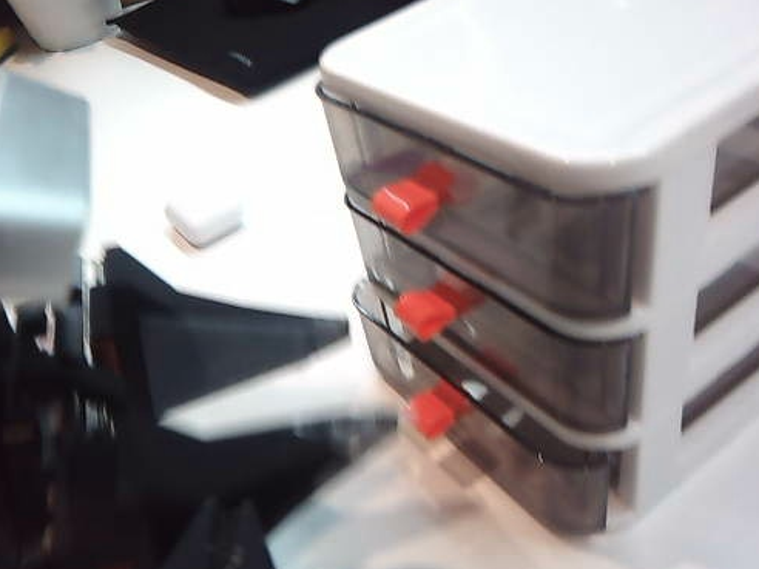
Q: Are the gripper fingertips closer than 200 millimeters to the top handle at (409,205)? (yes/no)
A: Yes
